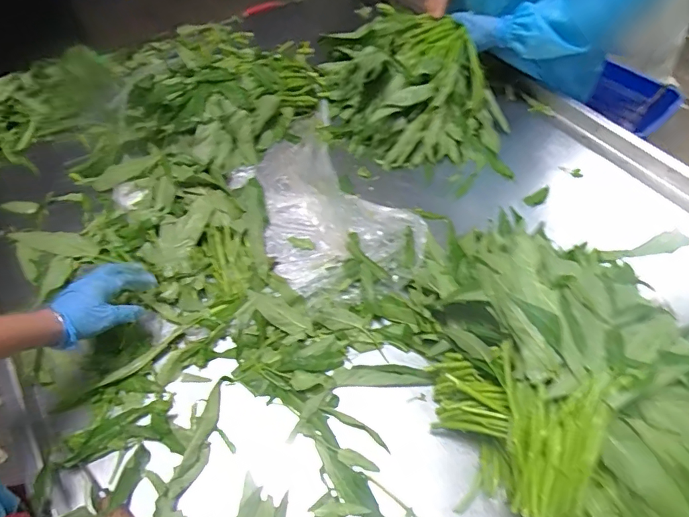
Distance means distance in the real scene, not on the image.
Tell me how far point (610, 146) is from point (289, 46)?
2.350 feet

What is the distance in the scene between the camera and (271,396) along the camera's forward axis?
592 millimetres

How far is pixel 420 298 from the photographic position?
2.124ft

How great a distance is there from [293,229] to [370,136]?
0.259 metres

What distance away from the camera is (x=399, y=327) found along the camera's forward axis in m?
0.640

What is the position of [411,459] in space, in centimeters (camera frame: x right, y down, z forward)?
(8.5, 25.3, 55.9)

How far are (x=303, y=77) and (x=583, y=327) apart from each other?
68.4 cm

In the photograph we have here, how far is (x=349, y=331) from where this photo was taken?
2.080 feet

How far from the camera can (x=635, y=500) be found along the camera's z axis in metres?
0.463

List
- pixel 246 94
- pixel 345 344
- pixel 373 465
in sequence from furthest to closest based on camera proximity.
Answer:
pixel 246 94 → pixel 345 344 → pixel 373 465

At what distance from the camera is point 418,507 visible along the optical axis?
523mm

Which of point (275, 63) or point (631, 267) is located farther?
point (275, 63)

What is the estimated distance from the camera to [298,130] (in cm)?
87.5

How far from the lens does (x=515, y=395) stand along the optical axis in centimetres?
48.5

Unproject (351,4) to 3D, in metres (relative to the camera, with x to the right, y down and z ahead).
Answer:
(0.019, -0.706, 1.233)

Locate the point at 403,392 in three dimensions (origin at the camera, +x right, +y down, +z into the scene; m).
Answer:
(0.079, 0.181, 0.600)

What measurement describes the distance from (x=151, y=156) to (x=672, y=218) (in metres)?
0.914

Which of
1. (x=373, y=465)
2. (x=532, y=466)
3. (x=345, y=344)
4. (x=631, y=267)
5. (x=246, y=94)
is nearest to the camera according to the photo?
(x=532, y=466)

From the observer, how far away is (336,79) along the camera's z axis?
960 millimetres

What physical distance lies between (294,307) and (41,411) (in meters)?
0.348

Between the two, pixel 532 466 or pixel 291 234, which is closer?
pixel 532 466

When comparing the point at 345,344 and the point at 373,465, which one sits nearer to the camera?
the point at 373,465

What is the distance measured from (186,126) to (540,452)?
702 millimetres
